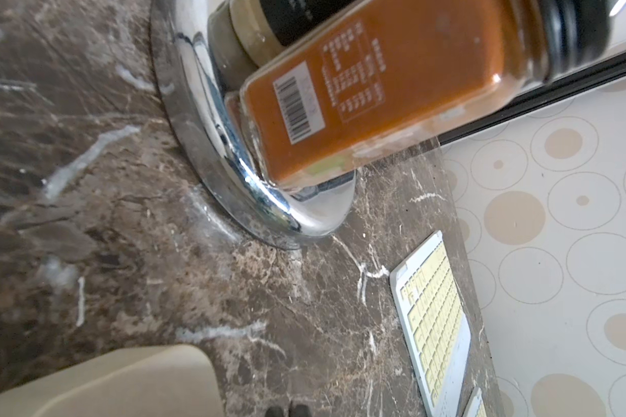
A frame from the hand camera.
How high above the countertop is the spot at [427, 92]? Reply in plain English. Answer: Measured up from the countertop, the spot at [427, 92] is at 0.088 meters.
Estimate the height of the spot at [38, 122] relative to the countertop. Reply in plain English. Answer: Relative to the countertop, the height of the spot at [38, 122] is 0.000 meters.
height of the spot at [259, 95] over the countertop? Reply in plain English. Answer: The spot at [259, 95] is 0.035 meters above the countertop.
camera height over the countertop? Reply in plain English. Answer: The camera is 0.101 meters above the countertop.
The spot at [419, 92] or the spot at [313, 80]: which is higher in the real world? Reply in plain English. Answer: The one that's higher is the spot at [419, 92].
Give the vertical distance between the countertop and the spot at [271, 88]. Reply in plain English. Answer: Relative to the countertop, the height of the spot at [271, 88] is 0.040 meters.
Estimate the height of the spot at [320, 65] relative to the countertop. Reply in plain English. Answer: The spot at [320, 65] is 0.061 meters above the countertop.
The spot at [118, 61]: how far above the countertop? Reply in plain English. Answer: The spot at [118, 61] is 0.000 meters above the countertop.
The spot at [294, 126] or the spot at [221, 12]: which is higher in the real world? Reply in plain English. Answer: The one that's higher is the spot at [294, 126].
